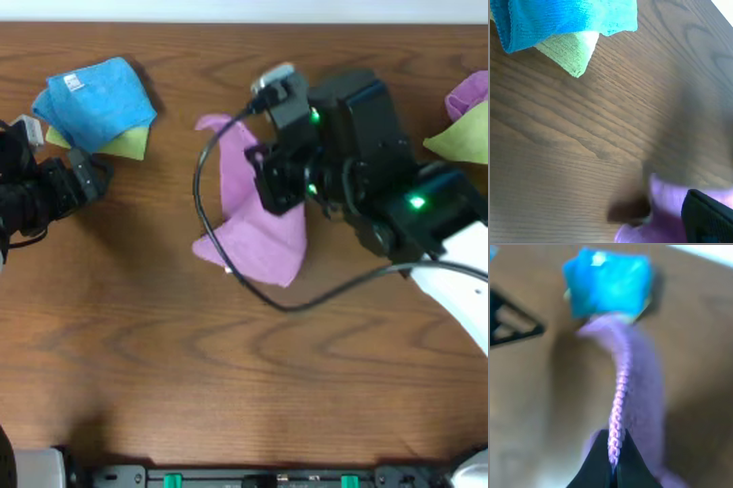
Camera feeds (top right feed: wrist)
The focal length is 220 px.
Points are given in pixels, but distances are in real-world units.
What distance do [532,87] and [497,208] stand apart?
0.118m

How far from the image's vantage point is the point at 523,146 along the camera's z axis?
0.202m

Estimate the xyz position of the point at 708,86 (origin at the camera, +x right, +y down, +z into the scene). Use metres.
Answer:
(0.182, -0.067, 0.449)

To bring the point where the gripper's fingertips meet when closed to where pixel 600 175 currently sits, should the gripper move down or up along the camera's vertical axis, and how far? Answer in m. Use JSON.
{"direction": "down", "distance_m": 0.031}

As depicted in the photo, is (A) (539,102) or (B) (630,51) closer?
(A) (539,102)

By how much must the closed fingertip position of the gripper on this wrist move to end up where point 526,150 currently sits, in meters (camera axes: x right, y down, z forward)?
(-0.067, -0.005, 0.110)

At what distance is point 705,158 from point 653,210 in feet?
0.543

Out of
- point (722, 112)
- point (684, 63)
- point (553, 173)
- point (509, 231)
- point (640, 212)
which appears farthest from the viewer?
point (722, 112)

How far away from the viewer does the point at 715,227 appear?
7.8cm

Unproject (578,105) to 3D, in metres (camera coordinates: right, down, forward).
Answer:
(-0.038, -0.018, 0.246)

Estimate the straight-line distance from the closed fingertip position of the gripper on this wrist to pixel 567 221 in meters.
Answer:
0.164

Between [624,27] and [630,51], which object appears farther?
[630,51]

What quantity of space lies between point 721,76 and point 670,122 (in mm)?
204

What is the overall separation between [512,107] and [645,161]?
0.658ft

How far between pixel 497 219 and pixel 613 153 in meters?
0.150

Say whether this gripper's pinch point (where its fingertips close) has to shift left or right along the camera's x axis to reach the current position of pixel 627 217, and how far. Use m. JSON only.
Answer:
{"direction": "right", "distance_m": 0.035}

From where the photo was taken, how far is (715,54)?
469 mm

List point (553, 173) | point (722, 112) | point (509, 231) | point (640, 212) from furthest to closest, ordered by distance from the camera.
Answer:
point (722, 112) → point (640, 212) → point (553, 173) → point (509, 231)

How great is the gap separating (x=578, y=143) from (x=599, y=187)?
0.205 ft

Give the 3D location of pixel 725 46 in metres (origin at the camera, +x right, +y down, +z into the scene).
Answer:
(0.237, -0.159, 0.500)

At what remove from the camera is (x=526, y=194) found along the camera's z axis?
204mm

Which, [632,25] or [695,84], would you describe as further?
[695,84]

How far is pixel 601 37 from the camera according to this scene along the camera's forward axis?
0.882 feet

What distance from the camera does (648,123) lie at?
1.075 ft

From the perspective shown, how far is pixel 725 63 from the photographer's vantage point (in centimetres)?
49.9

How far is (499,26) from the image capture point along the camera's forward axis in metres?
0.141

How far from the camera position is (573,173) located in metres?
0.240
